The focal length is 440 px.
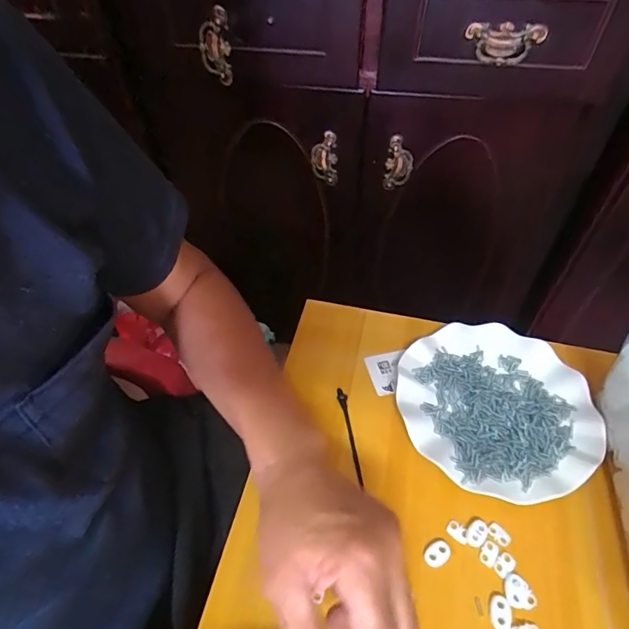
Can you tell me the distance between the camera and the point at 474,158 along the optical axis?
0.643 meters

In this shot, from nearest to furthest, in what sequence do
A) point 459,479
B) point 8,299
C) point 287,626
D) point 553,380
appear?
point 8,299 → point 287,626 → point 459,479 → point 553,380

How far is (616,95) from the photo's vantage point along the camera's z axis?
551 millimetres

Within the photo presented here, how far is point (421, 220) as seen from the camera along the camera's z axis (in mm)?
722

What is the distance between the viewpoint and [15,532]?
23.5 centimetres

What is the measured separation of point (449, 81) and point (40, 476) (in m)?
0.596

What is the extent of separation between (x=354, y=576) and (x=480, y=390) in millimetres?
255

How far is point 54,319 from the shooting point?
0.776 feet

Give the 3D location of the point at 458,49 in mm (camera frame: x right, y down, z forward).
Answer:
(171, -317, 522)

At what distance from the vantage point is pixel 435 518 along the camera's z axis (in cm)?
37.2

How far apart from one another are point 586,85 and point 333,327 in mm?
573

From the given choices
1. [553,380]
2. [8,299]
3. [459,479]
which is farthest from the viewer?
[553,380]

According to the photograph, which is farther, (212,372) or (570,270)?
(570,270)

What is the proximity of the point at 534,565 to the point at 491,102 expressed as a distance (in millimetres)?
531

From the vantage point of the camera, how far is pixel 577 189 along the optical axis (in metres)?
0.639

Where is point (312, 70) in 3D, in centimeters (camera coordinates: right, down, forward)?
(-0.3, -31.9, 57.0)

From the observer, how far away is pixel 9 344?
0.214 metres

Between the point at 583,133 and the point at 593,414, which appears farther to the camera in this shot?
the point at 583,133

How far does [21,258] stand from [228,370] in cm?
17.9

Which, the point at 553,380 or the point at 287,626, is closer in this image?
the point at 287,626

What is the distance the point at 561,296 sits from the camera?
0.738 meters

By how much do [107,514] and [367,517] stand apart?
18.1 centimetres

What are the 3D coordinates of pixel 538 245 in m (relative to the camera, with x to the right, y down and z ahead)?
(0.359, -0.110, 0.701)
